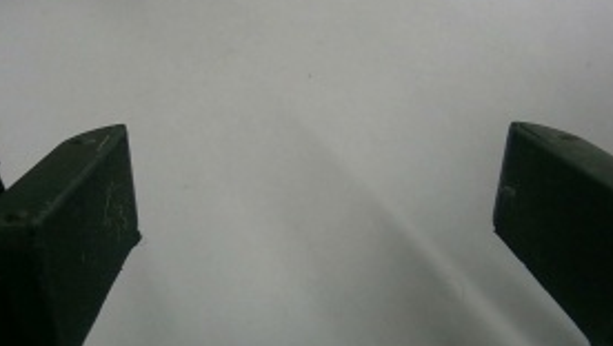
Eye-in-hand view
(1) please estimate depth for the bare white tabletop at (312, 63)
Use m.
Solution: 0.185 m
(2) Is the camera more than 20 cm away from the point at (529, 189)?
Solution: No
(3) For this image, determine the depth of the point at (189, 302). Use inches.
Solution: 5.9 in
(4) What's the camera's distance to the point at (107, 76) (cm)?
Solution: 20.4 cm
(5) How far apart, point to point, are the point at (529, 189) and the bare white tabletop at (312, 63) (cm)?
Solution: 10.9 cm
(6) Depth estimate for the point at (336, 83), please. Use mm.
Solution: 178 mm
